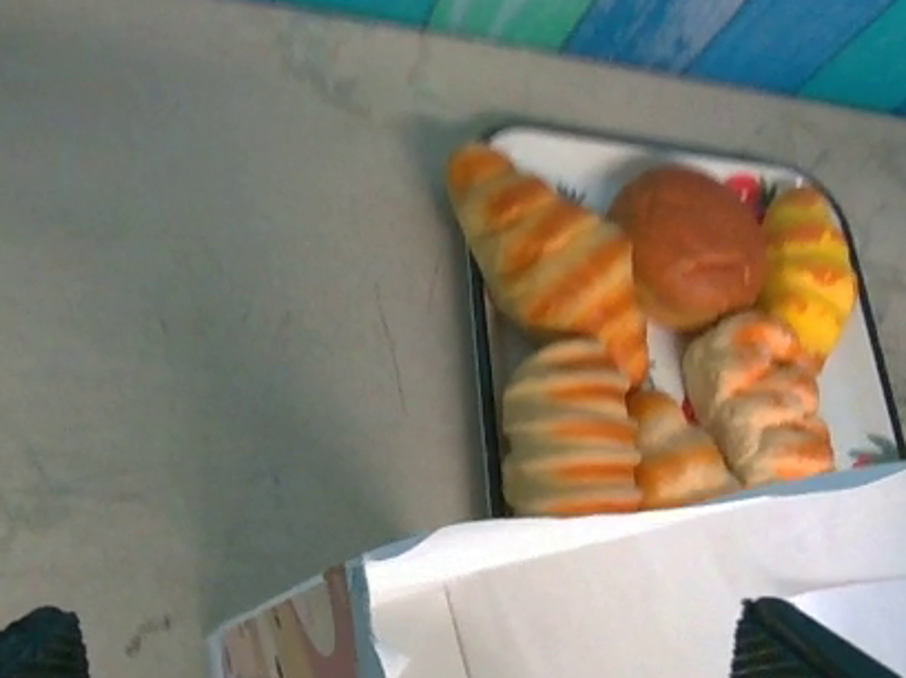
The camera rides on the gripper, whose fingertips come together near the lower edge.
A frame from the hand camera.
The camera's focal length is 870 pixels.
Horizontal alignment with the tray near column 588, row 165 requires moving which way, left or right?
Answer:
right
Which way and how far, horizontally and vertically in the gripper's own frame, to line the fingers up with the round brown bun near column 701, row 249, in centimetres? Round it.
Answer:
right 16 centimetres and down 9 centimetres
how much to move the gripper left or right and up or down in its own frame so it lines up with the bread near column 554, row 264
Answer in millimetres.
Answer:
right 71 millimetres and down 81 millimetres
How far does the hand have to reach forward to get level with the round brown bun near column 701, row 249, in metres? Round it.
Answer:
0.36 metres
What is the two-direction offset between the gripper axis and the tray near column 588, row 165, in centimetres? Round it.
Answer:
right 11 centimetres and down 6 centimetres
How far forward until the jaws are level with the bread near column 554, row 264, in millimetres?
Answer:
321 millimetres
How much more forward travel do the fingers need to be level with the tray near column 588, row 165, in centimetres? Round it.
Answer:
43 centimetres
